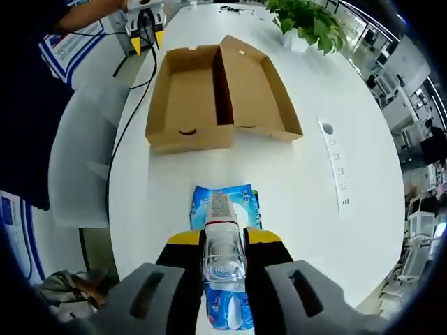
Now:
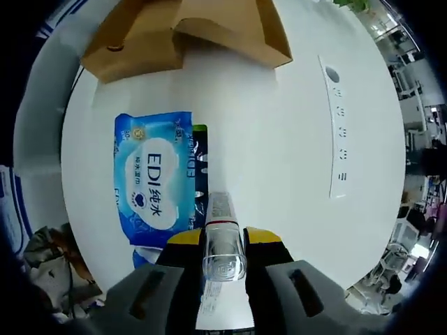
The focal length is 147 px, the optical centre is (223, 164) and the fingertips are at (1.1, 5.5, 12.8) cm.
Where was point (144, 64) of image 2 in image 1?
[204, 145]
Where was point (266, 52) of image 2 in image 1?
[286, 135]
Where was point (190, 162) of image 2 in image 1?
[257, 215]
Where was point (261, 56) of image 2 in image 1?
[282, 137]
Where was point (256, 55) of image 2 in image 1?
[282, 137]
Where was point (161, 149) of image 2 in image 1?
[236, 210]
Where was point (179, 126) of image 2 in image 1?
[247, 194]
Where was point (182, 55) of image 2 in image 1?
[232, 138]
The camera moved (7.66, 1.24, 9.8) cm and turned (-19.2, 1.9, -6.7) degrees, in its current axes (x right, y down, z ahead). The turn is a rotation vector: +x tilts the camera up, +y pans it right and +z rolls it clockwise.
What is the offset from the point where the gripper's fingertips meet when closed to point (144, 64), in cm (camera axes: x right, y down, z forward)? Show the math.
Match in image 1: (204, 145)
Lens distortion: too large to triangulate
Depth ~ 15.4 cm
Right of the camera ~ -11.5 cm
Down from the camera ~ -14.6 cm
Offset = (right, down, depth) - fingertips = (-11.5, -14.6, 15.4) - (1.1, 5.5, 12.8) = (-12.6, -20.1, 2.6) cm
Is that point where the fingertips would close? no
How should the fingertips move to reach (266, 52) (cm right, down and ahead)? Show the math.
Match in image 1: (286, 135)
Lens distortion: too large to triangulate
Depth ~ 13.8 cm
Right of the camera ~ 5.3 cm
Down from the camera ~ -14.0 cm
Offset = (right, down, depth) - fingertips = (5.3, -14.0, 13.8) - (1.1, 5.5, 12.8) = (4.2, -19.5, 1.0) cm
Is that point where the fingertips would close? no
